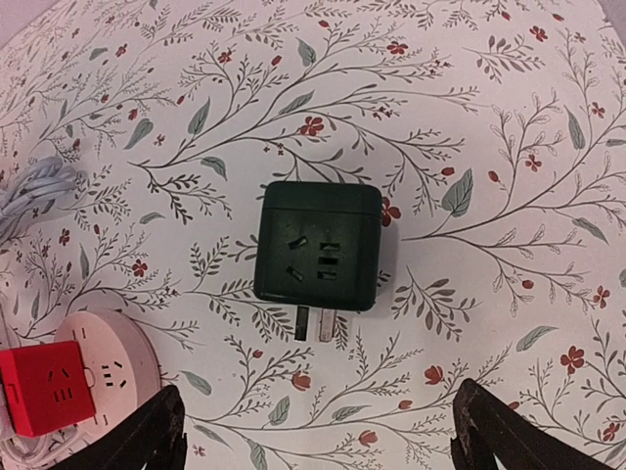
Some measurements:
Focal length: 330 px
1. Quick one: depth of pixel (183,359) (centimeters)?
21.0cm
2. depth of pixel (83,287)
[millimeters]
237mm
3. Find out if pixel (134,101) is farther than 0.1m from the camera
yes
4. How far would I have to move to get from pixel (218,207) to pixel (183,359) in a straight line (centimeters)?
11.0cm
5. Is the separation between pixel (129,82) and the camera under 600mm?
yes
